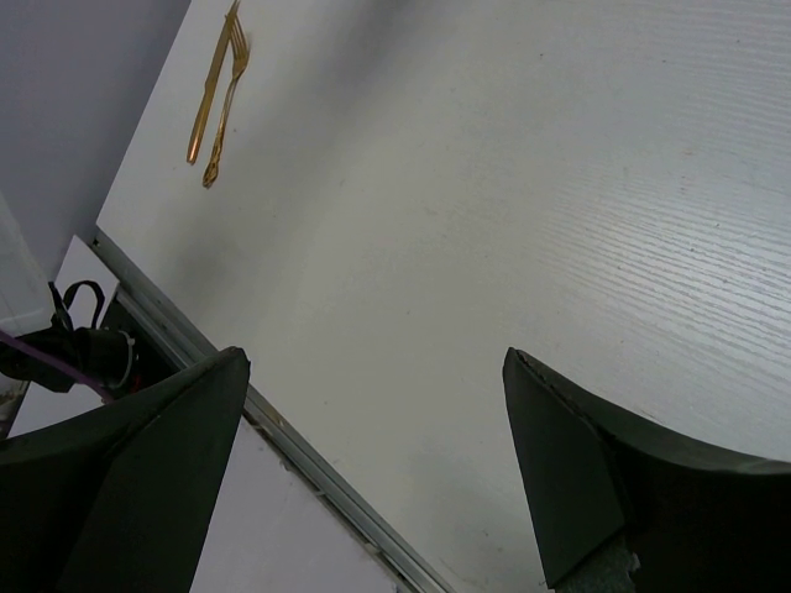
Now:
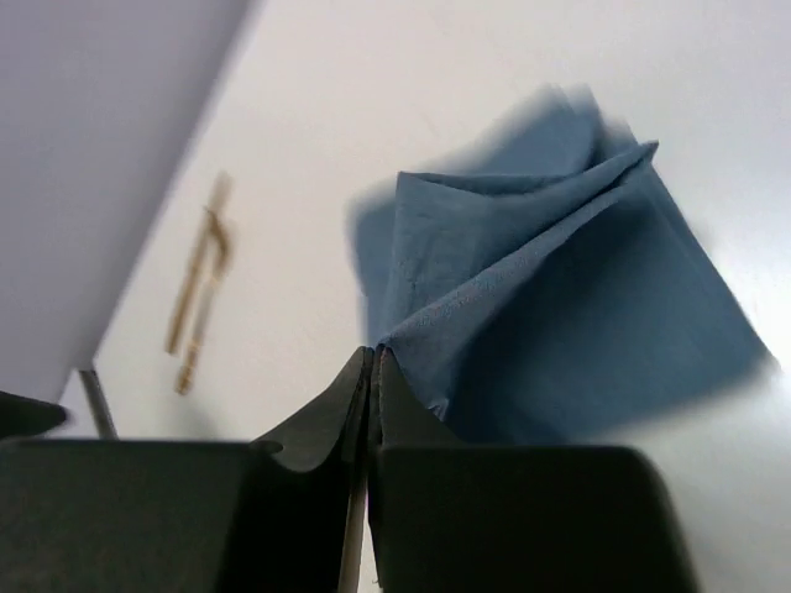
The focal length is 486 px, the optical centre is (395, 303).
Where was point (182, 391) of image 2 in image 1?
[207, 184]
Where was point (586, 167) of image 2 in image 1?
out of view
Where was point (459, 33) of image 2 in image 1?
out of view
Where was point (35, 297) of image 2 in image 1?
[38, 147]
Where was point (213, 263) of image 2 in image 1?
[233, 70]
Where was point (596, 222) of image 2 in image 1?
out of view
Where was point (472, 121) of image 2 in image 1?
out of view
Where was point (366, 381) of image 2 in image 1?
on the gripper
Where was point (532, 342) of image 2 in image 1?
out of view
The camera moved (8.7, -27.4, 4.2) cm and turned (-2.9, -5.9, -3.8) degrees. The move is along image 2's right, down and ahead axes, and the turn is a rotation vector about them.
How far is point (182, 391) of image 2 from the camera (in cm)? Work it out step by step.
Same point in image 1: (207, 184)
Lens distortion: small
With the camera's turn undone = (207, 184) rotated by (2.9, 5.9, 3.8) degrees = (269, 152)
Shift in y = 152 - 391 = -239 px
Pixels from centre = 152 - 303 = -151 px
Depth = (focal length × move down - pixels from centre × move ahead) / shift = (486 × (-27.4) - (-151) × 4.2) / (-239) = (-13316.4 - (-634.2)) / (-239) = -12682.2 / (-239) = 53.1 cm
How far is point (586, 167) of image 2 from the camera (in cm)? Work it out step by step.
Same point in image 1: out of view, so can't triangulate
Depth by eye ≈ 27.8 cm
